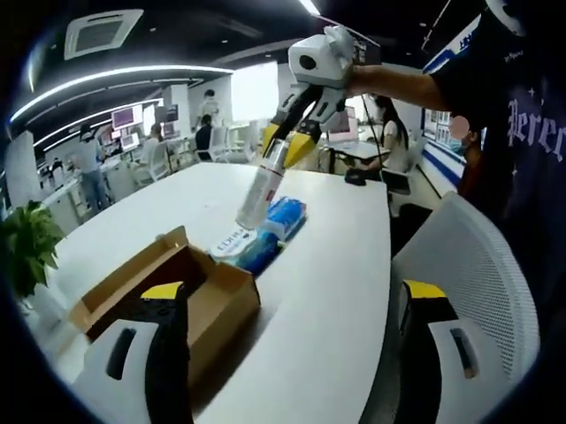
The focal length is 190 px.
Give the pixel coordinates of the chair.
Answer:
[478, 274]

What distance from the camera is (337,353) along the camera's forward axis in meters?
0.209

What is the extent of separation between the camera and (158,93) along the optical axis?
447.7 cm

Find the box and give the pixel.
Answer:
(219, 311)

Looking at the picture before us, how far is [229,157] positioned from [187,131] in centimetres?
430.4

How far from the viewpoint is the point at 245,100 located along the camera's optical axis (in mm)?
5031

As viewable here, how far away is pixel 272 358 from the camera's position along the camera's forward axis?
20.6cm

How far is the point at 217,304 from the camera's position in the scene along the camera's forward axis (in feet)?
0.945

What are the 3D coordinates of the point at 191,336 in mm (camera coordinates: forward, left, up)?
(219, 165, -218)

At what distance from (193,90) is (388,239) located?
7.462 metres

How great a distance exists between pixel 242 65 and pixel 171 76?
2290mm

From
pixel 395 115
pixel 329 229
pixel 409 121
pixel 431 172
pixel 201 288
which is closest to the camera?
pixel 201 288

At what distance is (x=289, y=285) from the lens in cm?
33.8

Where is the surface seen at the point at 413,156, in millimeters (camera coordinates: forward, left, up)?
(1509, -1192, 467)

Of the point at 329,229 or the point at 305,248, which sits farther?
the point at 329,229

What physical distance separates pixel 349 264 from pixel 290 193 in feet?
1.273

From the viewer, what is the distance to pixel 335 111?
207mm

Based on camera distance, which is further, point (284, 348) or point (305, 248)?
point (305, 248)

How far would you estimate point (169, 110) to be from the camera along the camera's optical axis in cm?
286.3
